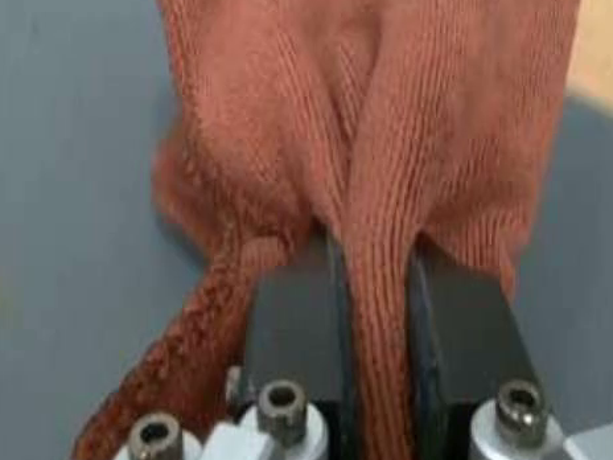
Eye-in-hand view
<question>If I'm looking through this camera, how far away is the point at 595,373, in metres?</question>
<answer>0.182</answer>
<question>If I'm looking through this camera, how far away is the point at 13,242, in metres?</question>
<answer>0.206</answer>
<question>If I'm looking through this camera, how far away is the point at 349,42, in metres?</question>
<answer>0.144</answer>
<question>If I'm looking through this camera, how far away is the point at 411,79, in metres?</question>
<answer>0.130</answer>
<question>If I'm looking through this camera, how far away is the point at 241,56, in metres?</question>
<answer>0.149</answer>
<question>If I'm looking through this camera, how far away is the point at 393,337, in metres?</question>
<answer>0.112</answer>
